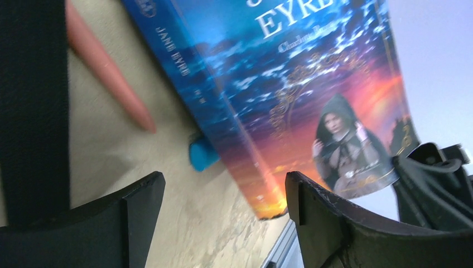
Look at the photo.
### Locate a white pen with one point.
Not visible.

